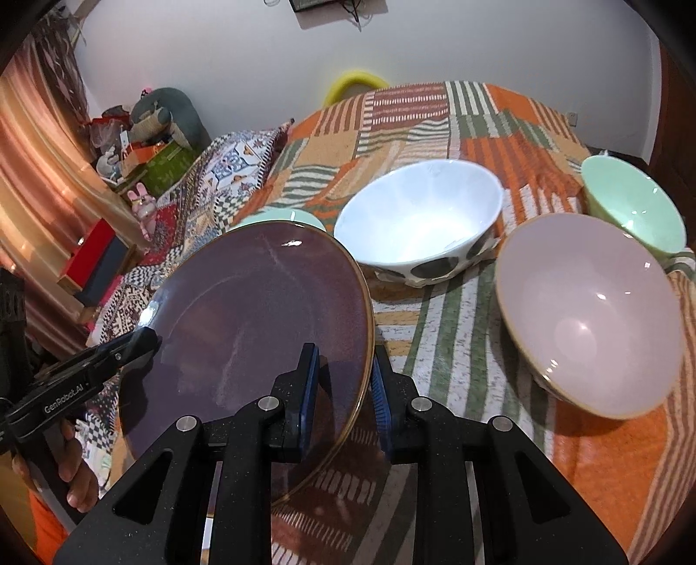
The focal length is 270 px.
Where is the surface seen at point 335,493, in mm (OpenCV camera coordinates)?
(-3, 131, 136)

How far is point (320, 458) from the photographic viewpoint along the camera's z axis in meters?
0.091

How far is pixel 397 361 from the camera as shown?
0.171 m

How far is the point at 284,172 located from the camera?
20.10 inches

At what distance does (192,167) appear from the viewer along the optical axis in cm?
73.8

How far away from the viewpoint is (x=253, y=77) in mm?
1027

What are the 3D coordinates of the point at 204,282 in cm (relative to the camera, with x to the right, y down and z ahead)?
(-10.7, -0.5, 19.4)

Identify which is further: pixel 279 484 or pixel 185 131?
pixel 185 131

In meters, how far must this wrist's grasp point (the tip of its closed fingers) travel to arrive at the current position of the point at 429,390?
0.062

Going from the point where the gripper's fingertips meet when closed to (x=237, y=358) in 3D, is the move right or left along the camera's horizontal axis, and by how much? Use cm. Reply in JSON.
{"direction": "left", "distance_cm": 6.6}

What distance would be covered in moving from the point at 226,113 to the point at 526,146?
5.005 feet

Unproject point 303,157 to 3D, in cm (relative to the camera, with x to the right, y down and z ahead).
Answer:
(-7.8, -27.6, 51.5)

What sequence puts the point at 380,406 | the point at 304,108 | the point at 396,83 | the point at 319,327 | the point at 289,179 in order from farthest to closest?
the point at 304,108
the point at 396,83
the point at 289,179
the point at 319,327
the point at 380,406

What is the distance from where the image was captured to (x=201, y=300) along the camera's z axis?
0.622 feet

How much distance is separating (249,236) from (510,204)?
0.234m

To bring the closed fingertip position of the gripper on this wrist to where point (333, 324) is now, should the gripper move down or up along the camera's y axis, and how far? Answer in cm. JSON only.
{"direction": "up", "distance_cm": 1.9}

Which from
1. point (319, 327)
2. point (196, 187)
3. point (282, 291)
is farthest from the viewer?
point (196, 187)

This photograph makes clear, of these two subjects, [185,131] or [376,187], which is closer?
[376,187]

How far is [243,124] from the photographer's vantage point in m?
1.268

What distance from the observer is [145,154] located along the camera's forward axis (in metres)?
0.979

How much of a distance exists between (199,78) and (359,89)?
0.897 m

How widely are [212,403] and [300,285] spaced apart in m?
0.092

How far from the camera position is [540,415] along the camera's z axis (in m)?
0.117

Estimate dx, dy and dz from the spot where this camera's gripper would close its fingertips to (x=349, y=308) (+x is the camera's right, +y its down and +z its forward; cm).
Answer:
(0.3, -2.7, 0.2)

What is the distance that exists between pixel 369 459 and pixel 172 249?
0.755 metres

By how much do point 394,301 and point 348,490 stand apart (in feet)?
0.468

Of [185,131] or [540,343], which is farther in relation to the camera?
[185,131]
